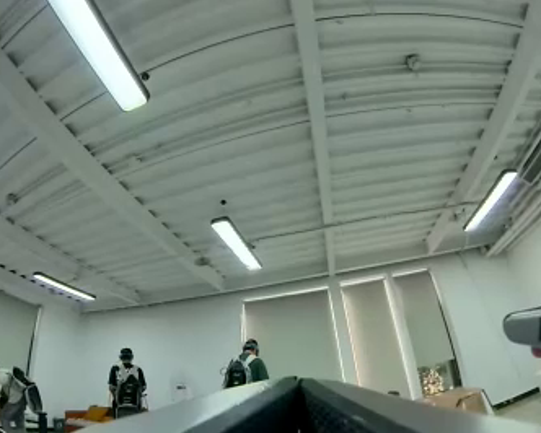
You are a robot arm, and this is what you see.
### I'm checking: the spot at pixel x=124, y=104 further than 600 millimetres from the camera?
Yep

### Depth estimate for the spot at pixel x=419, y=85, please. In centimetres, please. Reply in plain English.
The depth of the spot at pixel x=419, y=85 is 166.7 centimetres.

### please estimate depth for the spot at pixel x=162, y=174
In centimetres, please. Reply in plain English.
The spot at pixel x=162, y=174 has a depth from the camera of 230.6 centimetres.

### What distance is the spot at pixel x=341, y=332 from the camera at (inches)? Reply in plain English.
The camera is separated from the spot at pixel x=341, y=332 by 144.9 inches.

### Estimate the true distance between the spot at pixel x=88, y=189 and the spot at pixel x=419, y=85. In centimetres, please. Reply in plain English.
Going straight from the spot at pixel x=88, y=189 to the spot at pixel x=419, y=85 covers 319.3 centimetres.

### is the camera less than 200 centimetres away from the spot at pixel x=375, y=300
Nope

